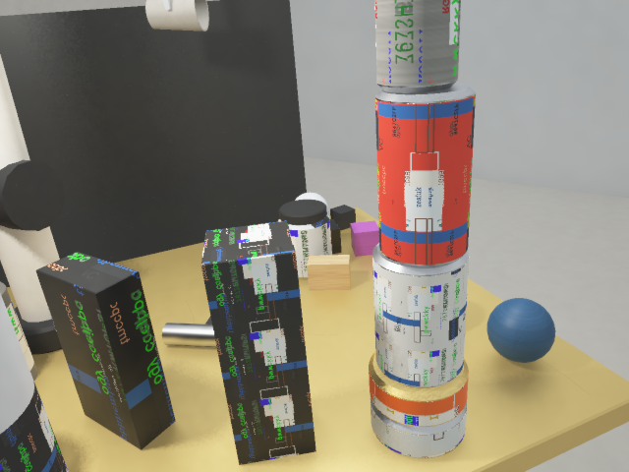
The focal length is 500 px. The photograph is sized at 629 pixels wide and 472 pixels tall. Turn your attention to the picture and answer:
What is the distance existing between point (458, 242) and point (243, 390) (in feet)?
0.676

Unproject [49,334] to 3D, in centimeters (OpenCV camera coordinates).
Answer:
(-31.8, 11.9, 60.5)

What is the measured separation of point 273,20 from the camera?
1.101 meters

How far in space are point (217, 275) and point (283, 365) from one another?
0.314ft

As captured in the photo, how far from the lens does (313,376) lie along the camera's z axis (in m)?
0.538

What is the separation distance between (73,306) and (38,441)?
0.466 feet

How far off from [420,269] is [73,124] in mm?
901

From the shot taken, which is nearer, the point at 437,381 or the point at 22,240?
the point at 437,381

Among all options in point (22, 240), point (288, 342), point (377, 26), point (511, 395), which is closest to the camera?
point (377, 26)

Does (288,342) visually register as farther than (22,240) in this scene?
No

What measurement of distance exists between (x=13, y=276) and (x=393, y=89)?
507 millimetres

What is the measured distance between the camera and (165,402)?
477 mm

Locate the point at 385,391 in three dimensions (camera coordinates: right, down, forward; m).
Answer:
(0.059, 0.128, 0.414)

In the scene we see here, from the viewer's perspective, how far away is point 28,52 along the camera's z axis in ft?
3.111

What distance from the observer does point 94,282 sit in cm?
41.1

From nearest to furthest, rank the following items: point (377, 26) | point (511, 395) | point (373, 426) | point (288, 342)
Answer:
point (377, 26), point (288, 342), point (373, 426), point (511, 395)

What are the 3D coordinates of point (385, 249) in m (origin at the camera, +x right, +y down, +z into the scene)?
(0.053, 0.010, 0.372)

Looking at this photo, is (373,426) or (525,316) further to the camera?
(525,316)

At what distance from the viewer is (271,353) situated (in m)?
0.397

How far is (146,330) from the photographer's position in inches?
17.46

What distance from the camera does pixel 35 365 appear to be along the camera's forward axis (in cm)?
59.5

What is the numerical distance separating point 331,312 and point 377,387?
232mm

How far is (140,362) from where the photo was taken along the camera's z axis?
0.443 m
